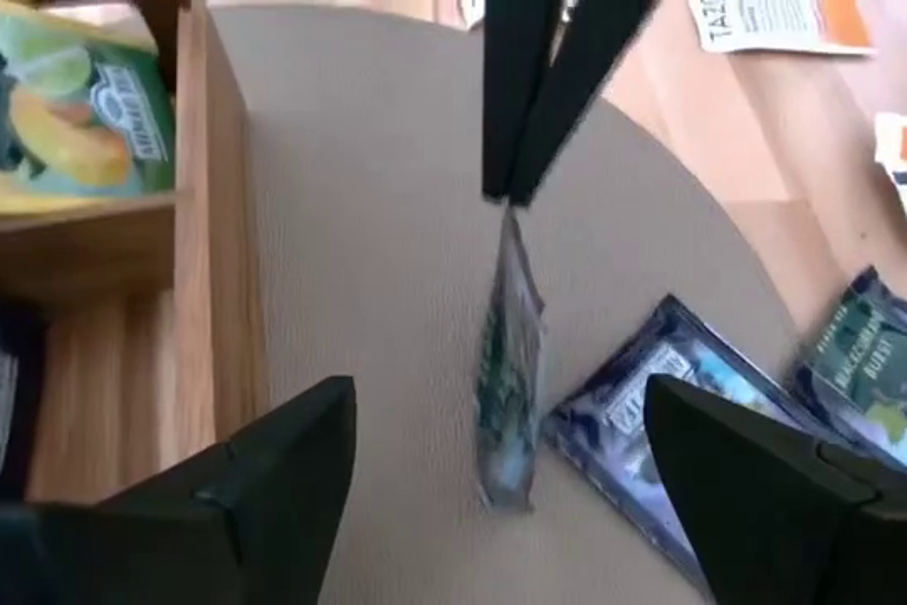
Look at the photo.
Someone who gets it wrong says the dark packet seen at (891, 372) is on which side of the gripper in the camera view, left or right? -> Left.
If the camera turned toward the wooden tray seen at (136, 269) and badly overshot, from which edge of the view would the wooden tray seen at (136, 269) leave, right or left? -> Right.
